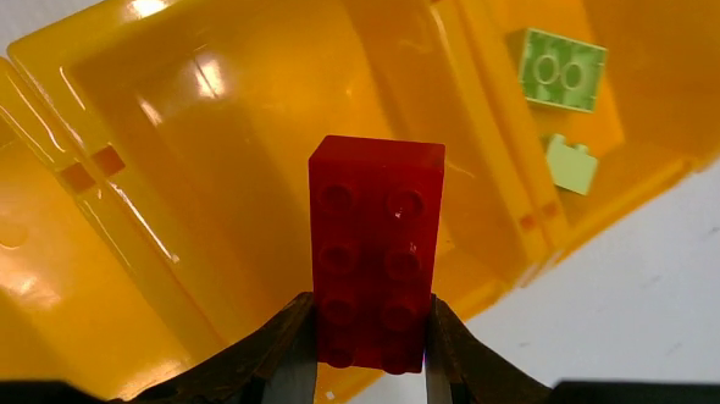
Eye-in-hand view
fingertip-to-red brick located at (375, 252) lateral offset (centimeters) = right: 0.2
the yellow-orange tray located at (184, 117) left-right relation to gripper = left
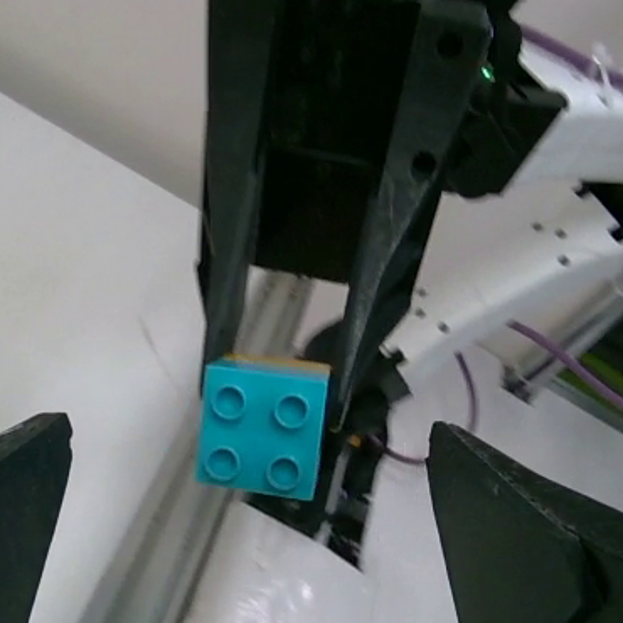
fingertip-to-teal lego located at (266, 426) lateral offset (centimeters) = right: 0.5
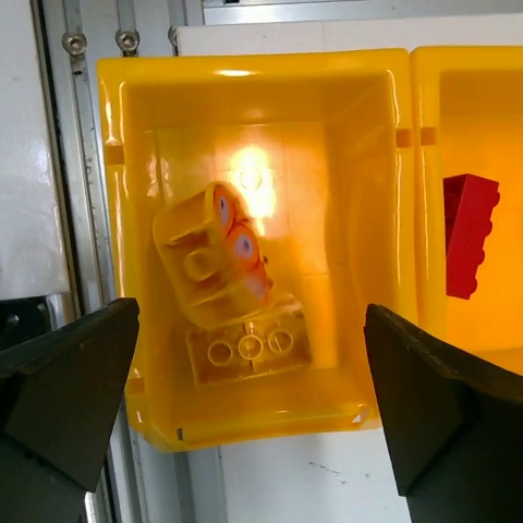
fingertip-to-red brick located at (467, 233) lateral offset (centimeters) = right: 11.0
